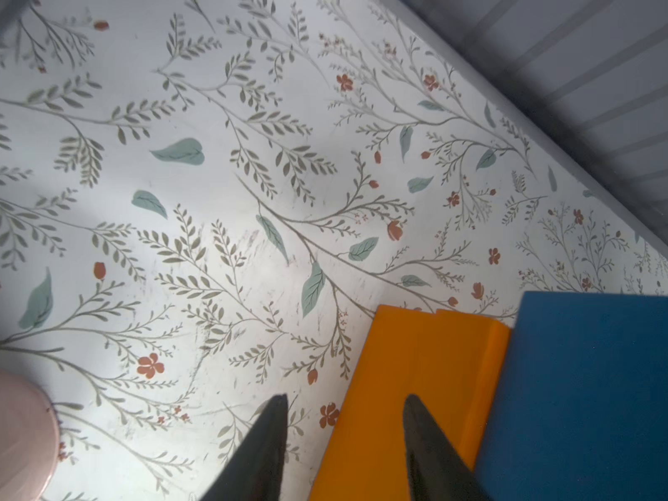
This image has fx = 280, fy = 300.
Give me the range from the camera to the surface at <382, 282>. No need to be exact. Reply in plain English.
Depth: 0.24 metres.
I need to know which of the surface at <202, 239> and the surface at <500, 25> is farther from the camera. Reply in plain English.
The surface at <500, 25>.
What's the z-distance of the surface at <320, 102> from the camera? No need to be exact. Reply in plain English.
Roughly 0.23 metres from the viewpoint.
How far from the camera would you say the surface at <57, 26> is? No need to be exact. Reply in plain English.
It's roughly 0.18 metres from the lens.
